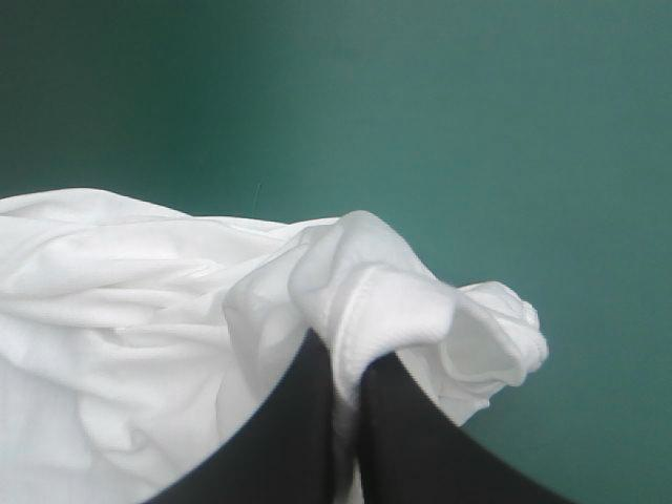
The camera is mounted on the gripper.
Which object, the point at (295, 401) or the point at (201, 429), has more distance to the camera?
The point at (201, 429).

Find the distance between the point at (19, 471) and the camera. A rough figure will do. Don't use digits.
Twenty-nine centimetres.

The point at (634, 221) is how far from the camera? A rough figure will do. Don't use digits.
Thirty centimetres.

